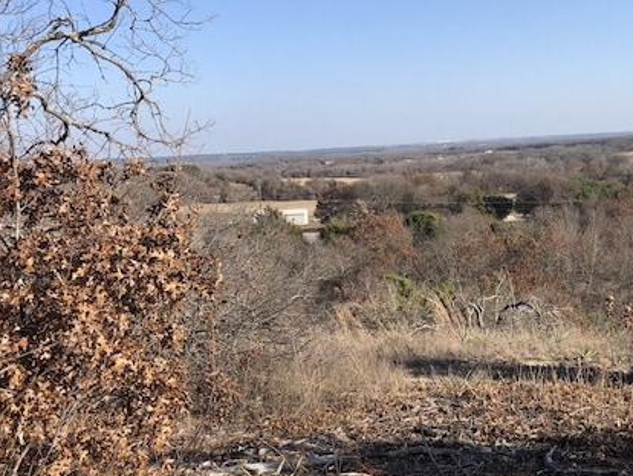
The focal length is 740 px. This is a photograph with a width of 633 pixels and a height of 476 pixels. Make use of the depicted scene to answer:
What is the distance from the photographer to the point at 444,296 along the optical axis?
49.3 feet

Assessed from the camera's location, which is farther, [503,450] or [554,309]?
[554,309]

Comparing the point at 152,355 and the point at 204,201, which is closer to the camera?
the point at 152,355

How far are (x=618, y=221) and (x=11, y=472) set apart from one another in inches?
1120

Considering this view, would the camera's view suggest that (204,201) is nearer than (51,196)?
No

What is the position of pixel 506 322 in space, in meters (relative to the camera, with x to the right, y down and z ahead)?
(3.17, 1.40, 12.23)

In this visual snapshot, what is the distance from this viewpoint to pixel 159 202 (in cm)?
359

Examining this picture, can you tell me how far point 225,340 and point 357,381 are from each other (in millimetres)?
1649

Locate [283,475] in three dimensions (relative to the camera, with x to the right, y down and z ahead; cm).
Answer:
(-21, 156, 493)

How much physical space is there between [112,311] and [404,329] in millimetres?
8906

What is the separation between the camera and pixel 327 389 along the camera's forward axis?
274 inches

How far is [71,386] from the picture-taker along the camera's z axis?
2814 millimetres

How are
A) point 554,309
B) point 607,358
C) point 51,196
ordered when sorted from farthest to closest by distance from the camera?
point 554,309 > point 607,358 > point 51,196

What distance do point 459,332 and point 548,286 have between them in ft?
35.5

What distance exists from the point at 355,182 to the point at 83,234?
46.9 meters

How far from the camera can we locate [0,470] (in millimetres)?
2791

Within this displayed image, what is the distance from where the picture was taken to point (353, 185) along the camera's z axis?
4663 cm

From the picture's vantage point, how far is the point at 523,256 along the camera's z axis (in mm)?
23677

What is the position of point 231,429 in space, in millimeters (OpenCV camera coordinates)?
(-703, 1587, 6226)

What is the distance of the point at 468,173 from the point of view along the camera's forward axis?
56.8 m

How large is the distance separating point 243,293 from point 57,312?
5783mm

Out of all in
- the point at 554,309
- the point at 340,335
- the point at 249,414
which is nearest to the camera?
the point at 249,414

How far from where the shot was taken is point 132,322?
3.15 metres
